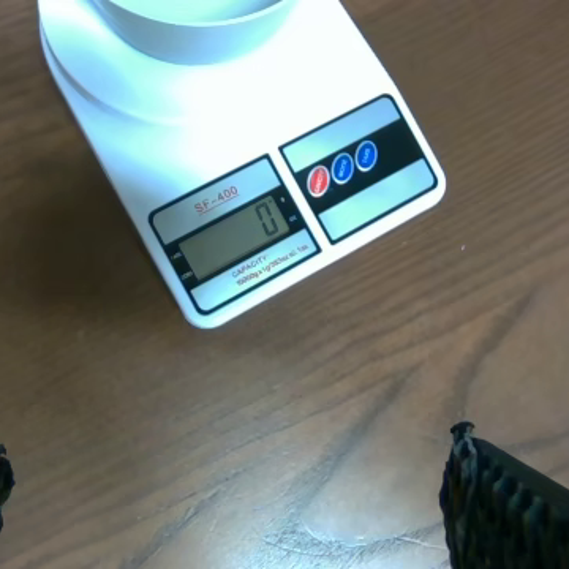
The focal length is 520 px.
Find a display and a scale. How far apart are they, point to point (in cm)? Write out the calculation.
Display: at (255, 226), depth ≈ 24.9 cm
Scale: at (248, 125), depth ≈ 25.3 cm
Difference in the image plane ≈ 5.0 cm
Depth difference = 25.3 − 24.9 = 0.4 cm
Distance = √(difference in the image plane² + depth difference²) = √(5.0² + 0.4²) = 5.0 cm
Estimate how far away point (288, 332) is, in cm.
25.9
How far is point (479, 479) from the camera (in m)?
0.09
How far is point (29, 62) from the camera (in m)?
0.28
